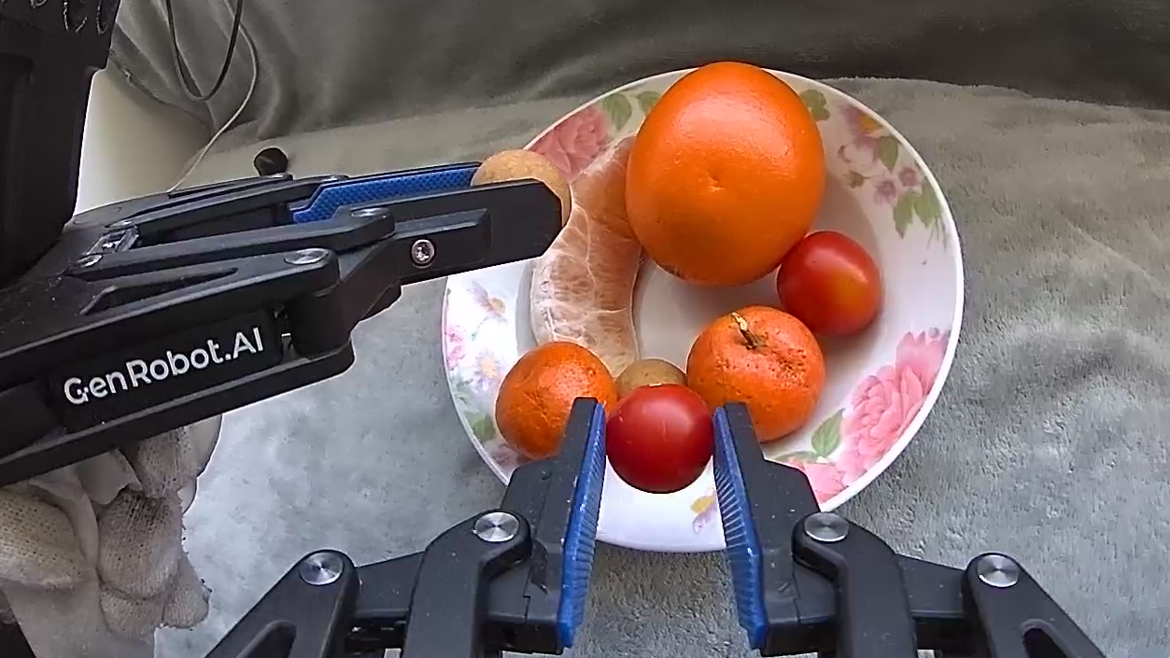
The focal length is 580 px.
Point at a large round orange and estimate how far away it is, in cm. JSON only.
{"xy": [724, 186], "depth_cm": 16.3}
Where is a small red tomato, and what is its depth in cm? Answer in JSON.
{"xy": [656, 426], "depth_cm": 11.2}
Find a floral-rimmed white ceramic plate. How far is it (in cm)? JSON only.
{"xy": [884, 375], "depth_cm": 16.1}
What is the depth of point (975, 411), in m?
0.17
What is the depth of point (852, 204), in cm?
19.5
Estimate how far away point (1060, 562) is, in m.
0.13
